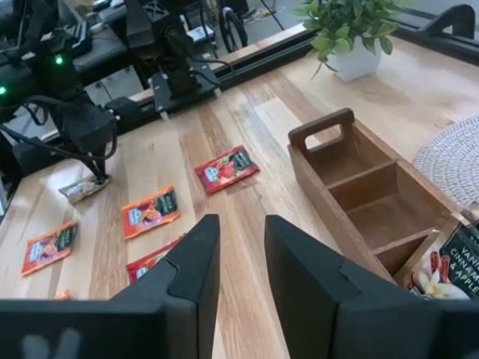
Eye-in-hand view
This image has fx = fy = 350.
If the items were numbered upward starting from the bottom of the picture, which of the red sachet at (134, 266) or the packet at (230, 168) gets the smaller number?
The red sachet
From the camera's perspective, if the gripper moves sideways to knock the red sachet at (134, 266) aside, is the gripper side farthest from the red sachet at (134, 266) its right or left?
Right
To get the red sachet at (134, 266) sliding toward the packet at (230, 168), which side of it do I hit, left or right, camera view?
Left
